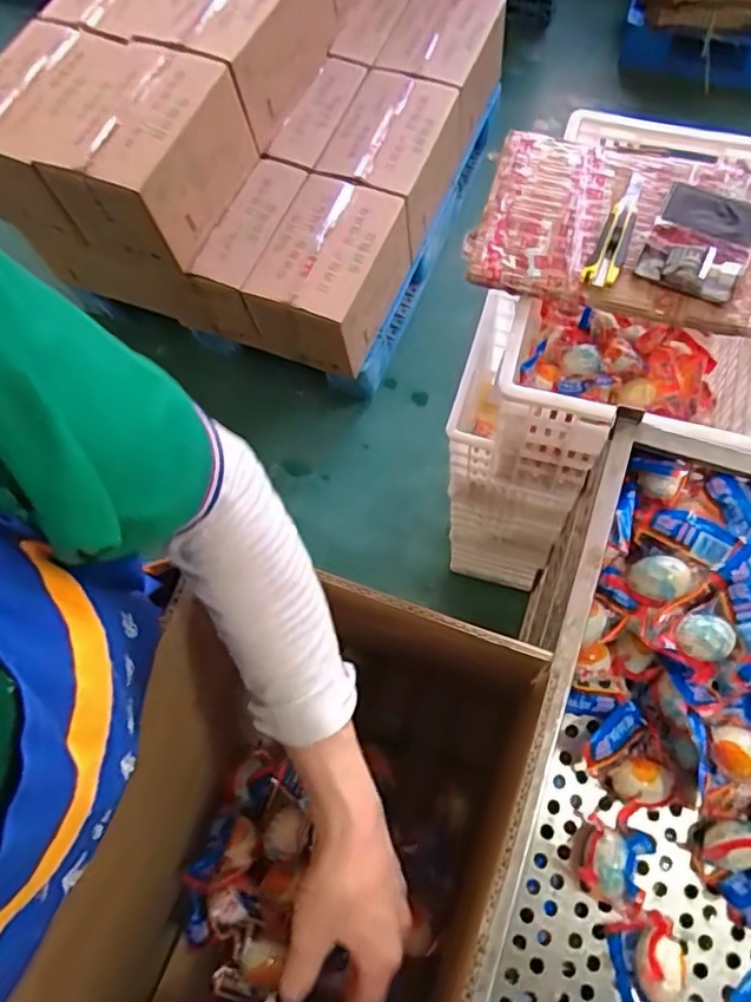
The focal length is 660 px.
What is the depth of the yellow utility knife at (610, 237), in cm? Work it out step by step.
Edge pixels: (641, 176), (590, 286)
Physical size across the view ≈ 14.8 cm
Apparent size = √((641 − 590)² + (286 − 176)²) = 121 px
Distance from the camera = focal length × physical size / apparent size = 660 × 14.8 / 121 = 80.7 cm
